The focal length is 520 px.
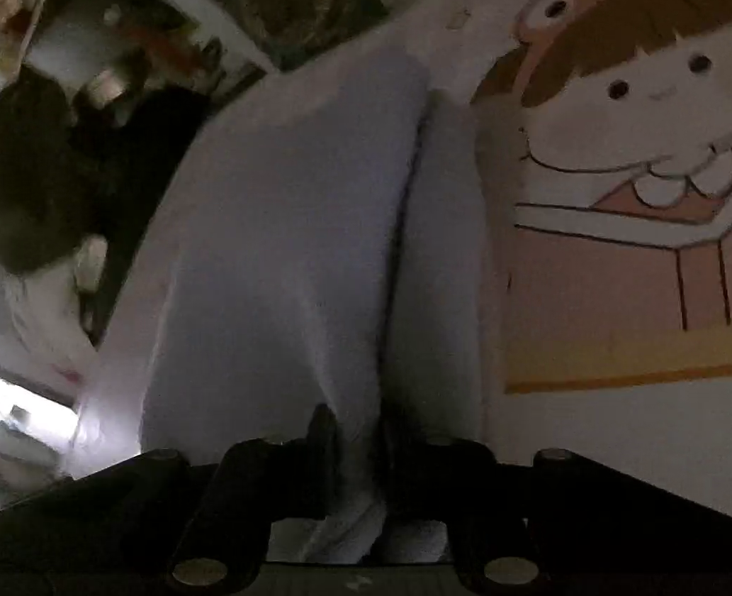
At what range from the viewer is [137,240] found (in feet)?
1.977

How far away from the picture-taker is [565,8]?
0.231m

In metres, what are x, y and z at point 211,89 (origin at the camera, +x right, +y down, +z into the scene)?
(-0.220, -0.299, 0.696)

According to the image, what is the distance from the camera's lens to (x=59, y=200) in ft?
1.973

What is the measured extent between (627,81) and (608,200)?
5.9 centimetres

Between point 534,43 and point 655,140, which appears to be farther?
point 534,43

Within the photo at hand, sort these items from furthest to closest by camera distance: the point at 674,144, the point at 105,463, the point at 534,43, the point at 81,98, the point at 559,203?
the point at 81,98
the point at 105,463
the point at 534,43
the point at 559,203
the point at 674,144

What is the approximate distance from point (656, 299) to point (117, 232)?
59.7 centimetres

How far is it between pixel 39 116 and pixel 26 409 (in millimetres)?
3481

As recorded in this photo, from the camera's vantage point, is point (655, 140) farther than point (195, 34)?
No

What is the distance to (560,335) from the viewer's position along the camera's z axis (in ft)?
0.538

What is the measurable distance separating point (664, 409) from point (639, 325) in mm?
28

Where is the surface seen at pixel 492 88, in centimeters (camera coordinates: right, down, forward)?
(6.4, -10.5, 24.6)

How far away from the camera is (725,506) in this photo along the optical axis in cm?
10.3

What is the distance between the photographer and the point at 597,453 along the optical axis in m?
0.137

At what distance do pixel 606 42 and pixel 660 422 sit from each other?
168mm

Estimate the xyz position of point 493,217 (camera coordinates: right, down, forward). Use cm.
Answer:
(5.2, -3.2, 20.8)

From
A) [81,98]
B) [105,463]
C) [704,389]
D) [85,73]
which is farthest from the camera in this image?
[85,73]

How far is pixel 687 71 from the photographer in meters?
0.163

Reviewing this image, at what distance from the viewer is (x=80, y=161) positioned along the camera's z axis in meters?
0.600

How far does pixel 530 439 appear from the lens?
0.155 metres

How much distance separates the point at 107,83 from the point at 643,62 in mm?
731

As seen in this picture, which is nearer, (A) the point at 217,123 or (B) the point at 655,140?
(B) the point at 655,140
